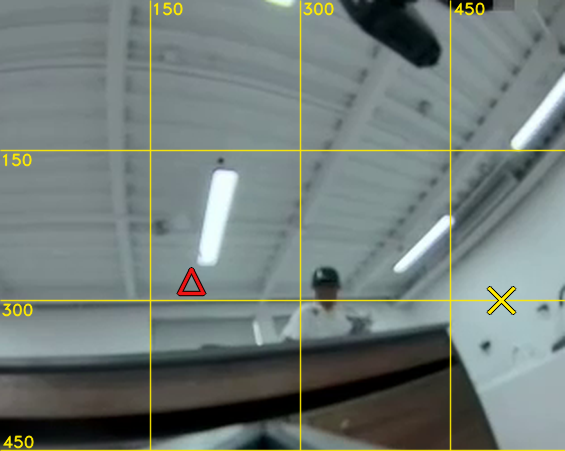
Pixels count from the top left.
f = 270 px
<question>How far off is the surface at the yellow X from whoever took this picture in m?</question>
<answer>3.56</answer>
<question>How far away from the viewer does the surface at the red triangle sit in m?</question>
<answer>3.54</answer>
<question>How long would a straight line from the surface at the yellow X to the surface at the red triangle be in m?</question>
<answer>4.74</answer>
